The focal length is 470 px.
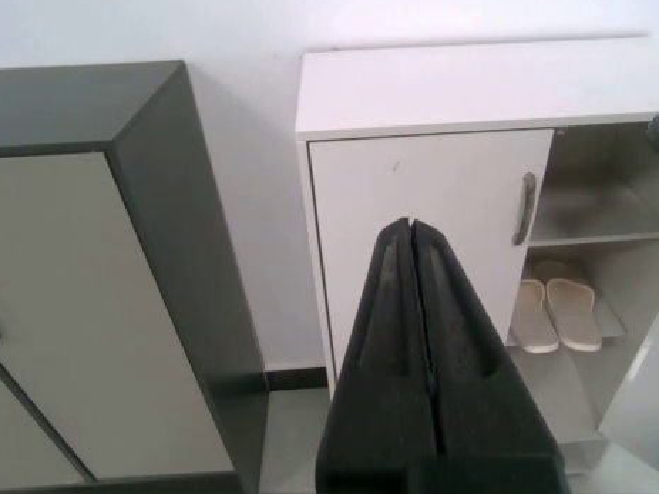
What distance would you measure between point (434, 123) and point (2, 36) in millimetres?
697

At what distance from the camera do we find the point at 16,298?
680 mm

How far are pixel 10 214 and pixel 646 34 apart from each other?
38.91 inches

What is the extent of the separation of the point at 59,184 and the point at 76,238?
79mm

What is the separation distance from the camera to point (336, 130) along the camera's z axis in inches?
20.67

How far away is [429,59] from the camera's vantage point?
2.328ft

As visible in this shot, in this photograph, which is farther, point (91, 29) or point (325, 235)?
point (91, 29)

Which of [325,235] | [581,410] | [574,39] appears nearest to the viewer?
[325,235]

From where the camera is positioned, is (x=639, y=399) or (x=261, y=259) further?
(x=261, y=259)

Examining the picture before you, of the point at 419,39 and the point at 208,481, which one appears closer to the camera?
the point at 419,39

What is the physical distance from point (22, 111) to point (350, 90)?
425 millimetres

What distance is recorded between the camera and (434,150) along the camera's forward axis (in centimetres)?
53.7

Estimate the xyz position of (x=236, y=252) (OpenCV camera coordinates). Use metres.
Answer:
(-0.197, 0.013, 1.036)

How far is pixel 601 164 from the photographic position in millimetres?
875

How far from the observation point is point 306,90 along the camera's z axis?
0.629m

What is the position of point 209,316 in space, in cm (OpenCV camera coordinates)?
(-21.2, 12.6, 85.9)

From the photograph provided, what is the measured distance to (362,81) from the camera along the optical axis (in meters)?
0.643

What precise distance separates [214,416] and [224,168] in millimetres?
462

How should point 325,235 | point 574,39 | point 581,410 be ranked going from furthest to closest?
point 581,410 → point 574,39 → point 325,235

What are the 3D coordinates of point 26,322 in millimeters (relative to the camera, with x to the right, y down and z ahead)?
(-434, 109, 710)

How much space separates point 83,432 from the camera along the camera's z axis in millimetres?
882

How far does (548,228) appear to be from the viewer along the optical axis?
73.5cm

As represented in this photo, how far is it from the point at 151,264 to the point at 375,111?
1.172ft
